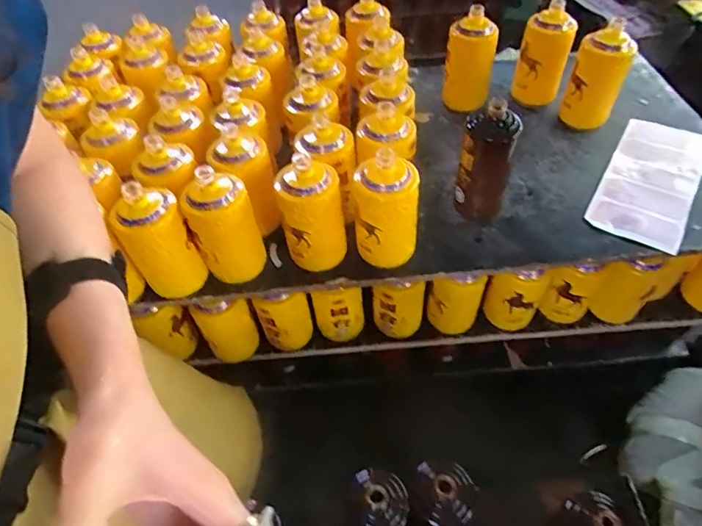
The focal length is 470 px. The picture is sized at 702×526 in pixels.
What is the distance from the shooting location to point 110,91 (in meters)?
0.781

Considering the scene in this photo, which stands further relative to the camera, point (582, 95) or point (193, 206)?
point (582, 95)

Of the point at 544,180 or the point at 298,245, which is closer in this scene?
the point at 298,245

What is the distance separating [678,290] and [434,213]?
1.668 ft

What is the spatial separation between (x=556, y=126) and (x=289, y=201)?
0.650m

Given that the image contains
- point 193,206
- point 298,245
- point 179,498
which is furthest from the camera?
point 298,245

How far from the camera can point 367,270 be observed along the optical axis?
0.742 metres

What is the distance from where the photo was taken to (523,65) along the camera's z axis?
3.105 feet

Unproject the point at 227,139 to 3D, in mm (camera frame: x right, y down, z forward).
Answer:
(-177, -176, 668)

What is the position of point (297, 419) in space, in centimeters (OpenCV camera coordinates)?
(-11.5, 33.6, 100.1)

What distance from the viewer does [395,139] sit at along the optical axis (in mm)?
703

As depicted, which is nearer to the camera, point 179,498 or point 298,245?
point 179,498

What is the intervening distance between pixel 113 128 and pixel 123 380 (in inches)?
23.20

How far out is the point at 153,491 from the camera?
23.1cm

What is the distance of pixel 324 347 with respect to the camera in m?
0.854

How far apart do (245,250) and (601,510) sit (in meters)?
0.557

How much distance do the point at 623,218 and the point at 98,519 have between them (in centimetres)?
83.1

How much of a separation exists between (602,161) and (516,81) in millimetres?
252

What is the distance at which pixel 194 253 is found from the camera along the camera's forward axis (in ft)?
2.207

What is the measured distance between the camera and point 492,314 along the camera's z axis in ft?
2.814

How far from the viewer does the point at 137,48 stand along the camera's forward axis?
868mm

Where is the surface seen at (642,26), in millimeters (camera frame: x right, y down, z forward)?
(1254, -1018, 2015)

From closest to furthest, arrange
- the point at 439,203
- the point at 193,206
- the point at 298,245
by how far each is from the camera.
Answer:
the point at 193,206
the point at 298,245
the point at 439,203
